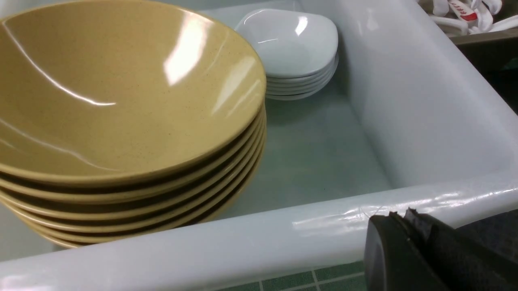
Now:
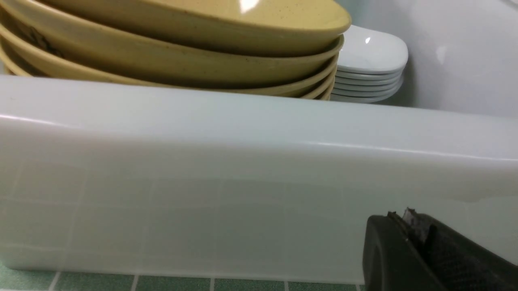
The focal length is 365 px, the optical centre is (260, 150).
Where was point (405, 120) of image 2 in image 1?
[296, 220]
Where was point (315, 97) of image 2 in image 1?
[247, 159]
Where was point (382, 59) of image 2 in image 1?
[315, 49]
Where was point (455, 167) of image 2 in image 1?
[332, 246]
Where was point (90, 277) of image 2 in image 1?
out of view
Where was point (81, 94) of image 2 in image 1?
[76, 264]
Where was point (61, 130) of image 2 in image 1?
out of view
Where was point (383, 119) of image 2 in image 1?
[281, 223]
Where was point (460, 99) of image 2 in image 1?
[380, 89]
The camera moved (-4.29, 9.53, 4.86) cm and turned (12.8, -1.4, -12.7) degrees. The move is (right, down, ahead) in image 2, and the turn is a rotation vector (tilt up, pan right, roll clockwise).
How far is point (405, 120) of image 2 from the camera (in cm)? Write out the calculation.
Match in image 1: (296, 220)
Lens distortion: small
With the camera's turn undone = (296, 220) rotated by (-12.8, 1.4, 12.7) degrees = (281, 317)
Disparity in y = 317 - 120 = 197 px
Pixels from centre = 317 - 150 = 167 px
Depth = (focal length * move down - pixels from centre * move ahead) / disparity = (365 * 9.53 - 167 * 4.86) / 197 = (3478.45 - 811.62) / 197 = 2666.83 / 197 = 13.5 cm
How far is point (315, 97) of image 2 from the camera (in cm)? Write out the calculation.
Match in image 1: (247, 159)
Lens distortion: small
With the camera's turn undone = (247, 159) rotated by (-12.8, 1.4, 12.7) degrees = (245, 239)
Disparity in y = 239 - 97 = 142 px
Pixels from centre = 239 - 150 = 89 px
Depth = (focal length * move down - pixels from centre * move ahead) / disparity = (365 * 9.53 - 89 * 4.86) / 142 = (3478.45 - 432.54) / 142 = 3045.91 / 142 = 21.5 cm
